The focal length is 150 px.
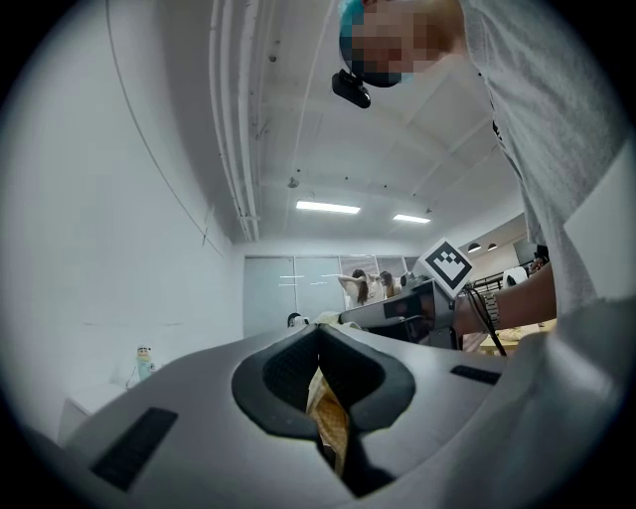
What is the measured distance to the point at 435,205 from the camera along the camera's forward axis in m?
4.250

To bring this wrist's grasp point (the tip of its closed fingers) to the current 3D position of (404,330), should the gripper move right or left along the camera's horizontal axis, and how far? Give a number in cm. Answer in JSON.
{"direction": "right", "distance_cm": 10.6}

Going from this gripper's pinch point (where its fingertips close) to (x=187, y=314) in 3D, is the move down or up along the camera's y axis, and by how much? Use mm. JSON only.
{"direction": "down", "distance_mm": 582}

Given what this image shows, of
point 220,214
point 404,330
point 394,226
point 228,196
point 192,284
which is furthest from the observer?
point 394,226

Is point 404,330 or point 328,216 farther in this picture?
point 328,216

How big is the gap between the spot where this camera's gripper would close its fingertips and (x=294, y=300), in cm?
316.2

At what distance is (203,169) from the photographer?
4.987ft

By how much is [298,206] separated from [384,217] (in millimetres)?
3058

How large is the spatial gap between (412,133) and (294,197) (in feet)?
9.104

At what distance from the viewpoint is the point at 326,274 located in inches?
137.98

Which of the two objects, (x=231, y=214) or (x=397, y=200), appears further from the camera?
(x=397, y=200)

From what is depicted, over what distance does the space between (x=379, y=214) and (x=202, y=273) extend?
14.392ft

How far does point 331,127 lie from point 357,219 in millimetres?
2631

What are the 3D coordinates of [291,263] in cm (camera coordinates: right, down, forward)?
(-58.6, 24.6, 336.6)

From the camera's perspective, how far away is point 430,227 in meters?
4.611

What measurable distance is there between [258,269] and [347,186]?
272.5 cm

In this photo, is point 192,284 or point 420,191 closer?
point 192,284

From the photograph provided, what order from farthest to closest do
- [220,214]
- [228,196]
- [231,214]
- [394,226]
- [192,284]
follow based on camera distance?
1. [394,226]
2. [231,214]
3. [228,196]
4. [220,214]
5. [192,284]

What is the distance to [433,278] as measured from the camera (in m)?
0.151

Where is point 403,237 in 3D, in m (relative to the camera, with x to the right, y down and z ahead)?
(2.999, -0.557, 4.782)

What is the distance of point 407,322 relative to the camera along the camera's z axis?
164 mm

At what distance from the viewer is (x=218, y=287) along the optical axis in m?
2.117

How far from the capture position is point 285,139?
88.22 inches

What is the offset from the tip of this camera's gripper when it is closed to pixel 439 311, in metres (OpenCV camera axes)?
(0.135, 0.015, 0.031)

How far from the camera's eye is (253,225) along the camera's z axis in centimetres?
267.1

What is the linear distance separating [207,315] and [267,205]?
273.5cm

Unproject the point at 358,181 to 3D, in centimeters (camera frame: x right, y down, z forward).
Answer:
(96.4, -170.0, 329.4)
